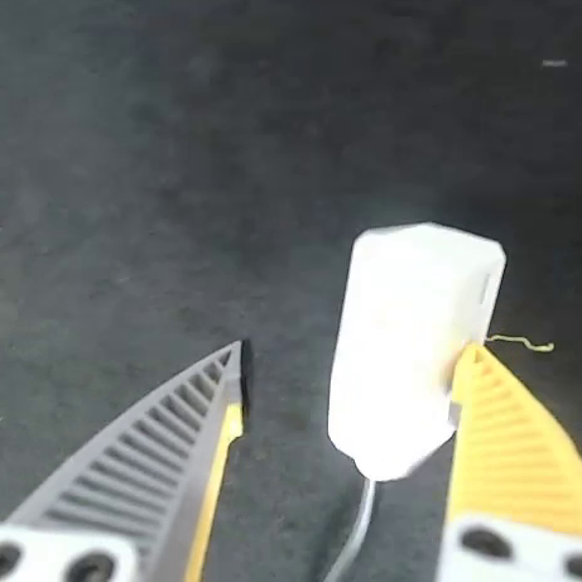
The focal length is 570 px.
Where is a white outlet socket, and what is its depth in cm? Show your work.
Location: (412, 335)
Endpoints: (370, 479), (437, 225)
Size in the image = √((437 − 370)² + (479 − 225)²) = 263 px
Actual size ≈ 6.2 cm
Distance = focal length × actual size ÷ size in the image = 570 × 6.2 ÷ 263 = 13.4 cm
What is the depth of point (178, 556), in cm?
8.4
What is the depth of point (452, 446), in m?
0.16
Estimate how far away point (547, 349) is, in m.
0.14
